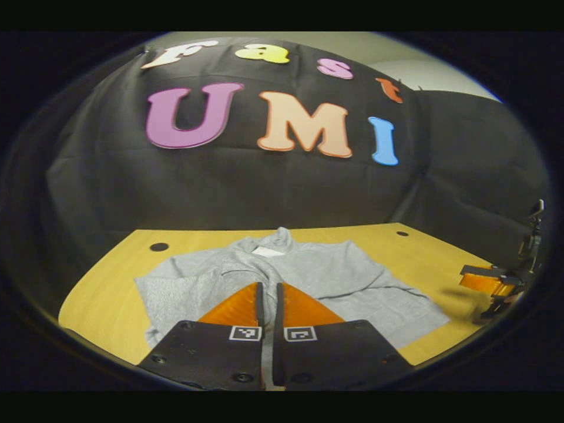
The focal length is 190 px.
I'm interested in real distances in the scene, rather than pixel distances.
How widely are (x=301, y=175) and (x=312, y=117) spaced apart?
258mm

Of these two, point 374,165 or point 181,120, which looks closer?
point 181,120

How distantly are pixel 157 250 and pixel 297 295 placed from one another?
0.487m

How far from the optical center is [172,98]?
43.3 cm

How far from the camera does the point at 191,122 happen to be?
488 millimetres

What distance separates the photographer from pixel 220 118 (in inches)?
20.18

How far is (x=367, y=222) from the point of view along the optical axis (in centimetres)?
74.8

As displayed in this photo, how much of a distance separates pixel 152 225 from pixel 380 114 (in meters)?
1.041

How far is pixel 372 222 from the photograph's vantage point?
0.758 meters

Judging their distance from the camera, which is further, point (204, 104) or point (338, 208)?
point (338, 208)

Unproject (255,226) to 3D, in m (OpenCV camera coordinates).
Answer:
(-0.094, 0.061, 0.668)

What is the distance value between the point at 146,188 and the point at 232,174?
30.7cm

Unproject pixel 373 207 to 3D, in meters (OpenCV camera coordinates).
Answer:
(0.392, -0.021, 0.731)

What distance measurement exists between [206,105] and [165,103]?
0.476 feet

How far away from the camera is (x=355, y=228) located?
72.4 cm

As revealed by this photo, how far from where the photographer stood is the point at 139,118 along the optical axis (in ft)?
1.358

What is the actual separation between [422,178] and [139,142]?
1.154 meters

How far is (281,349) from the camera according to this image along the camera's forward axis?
52 mm

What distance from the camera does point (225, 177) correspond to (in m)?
0.589

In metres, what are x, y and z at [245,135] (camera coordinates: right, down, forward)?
(-0.115, -0.283, 0.560)
